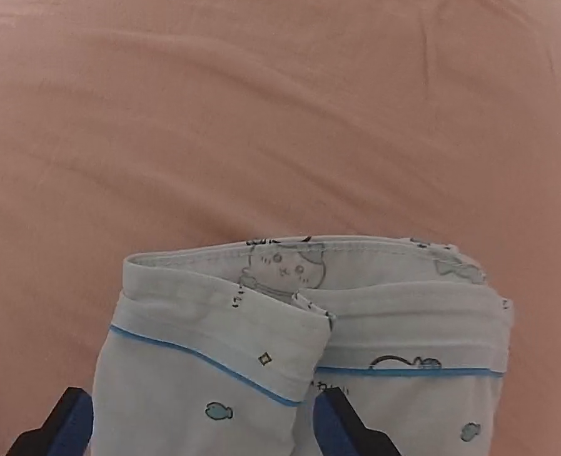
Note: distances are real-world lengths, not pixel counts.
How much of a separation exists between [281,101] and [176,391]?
192 millimetres

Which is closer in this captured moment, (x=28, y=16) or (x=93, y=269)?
(x=93, y=269)

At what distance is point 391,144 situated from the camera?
0.249m

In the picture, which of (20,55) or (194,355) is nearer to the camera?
(194,355)

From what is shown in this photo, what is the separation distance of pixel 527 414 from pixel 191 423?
241mm

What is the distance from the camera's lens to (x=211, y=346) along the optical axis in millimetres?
144

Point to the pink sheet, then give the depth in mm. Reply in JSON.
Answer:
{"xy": [269, 75], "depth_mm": 257}

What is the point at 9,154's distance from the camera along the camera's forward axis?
226 mm

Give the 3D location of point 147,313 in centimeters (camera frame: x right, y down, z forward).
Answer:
(-5.4, 3.5, 14.8)

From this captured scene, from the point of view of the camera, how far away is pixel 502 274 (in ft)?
0.779

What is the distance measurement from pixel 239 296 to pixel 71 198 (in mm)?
142

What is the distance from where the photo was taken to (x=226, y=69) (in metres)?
0.257

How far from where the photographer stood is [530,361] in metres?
0.227

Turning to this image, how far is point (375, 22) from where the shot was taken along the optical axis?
288 millimetres

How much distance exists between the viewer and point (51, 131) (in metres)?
0.233

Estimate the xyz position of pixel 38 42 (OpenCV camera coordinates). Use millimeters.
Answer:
(-201, -178, 266)

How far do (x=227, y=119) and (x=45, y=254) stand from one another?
0.144 m
